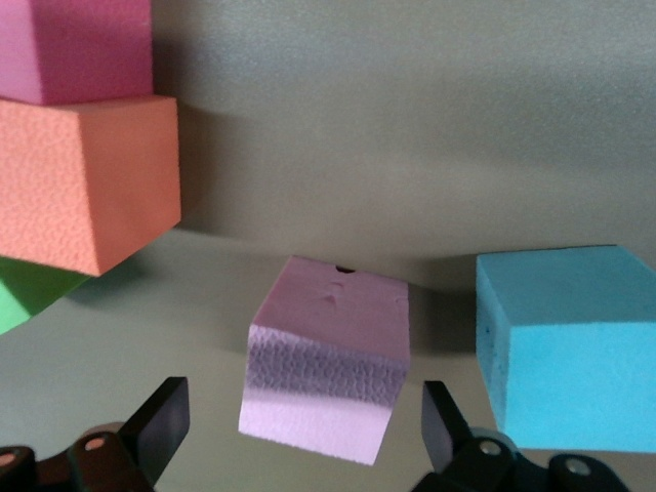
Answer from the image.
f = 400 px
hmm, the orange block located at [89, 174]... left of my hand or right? left
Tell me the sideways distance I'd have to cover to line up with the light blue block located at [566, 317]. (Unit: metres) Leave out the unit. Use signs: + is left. -0.091
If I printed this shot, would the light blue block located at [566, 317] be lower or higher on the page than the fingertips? higher
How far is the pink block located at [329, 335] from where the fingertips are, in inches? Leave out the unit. 1.4
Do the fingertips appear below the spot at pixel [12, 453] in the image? no
